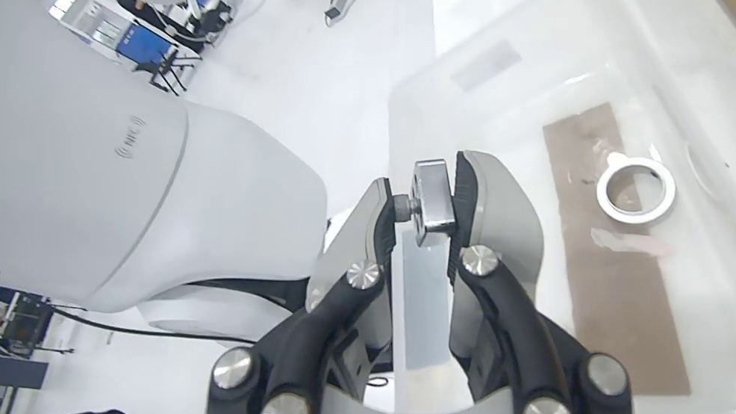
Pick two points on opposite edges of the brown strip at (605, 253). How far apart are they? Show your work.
Real span ≈ 21.2 cm
Endpoints: (570, 117), (642, 393)
Span in pixels = √((642 - 570)² + (393 - 117)²) = 285 px
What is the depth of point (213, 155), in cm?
33.0
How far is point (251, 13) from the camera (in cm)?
377.5
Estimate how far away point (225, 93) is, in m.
3.248
